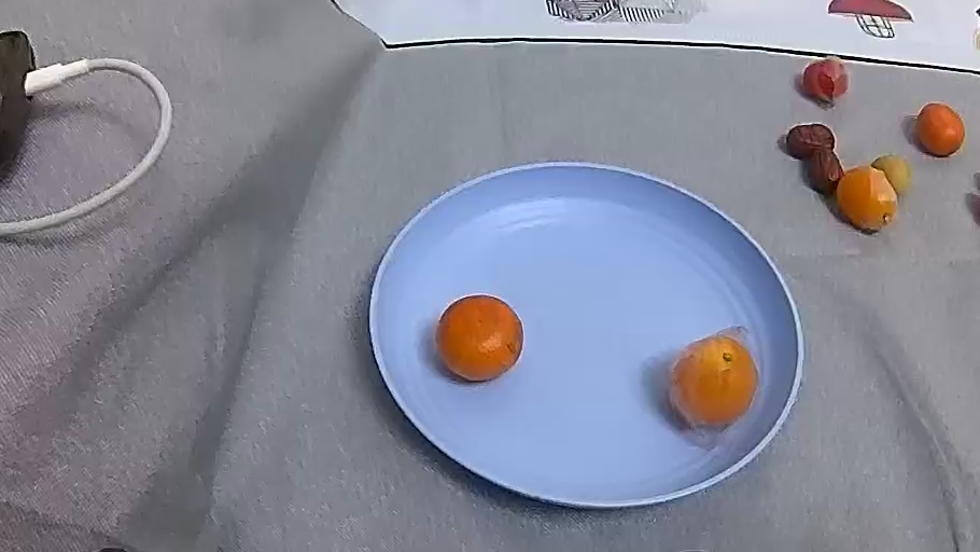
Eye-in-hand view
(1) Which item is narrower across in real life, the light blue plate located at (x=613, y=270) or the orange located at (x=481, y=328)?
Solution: The orange.
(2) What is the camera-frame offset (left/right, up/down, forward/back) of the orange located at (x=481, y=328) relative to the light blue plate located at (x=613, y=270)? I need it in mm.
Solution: Left by 71 millimetres, down by 32 millimetres, back by 49 millimetres.
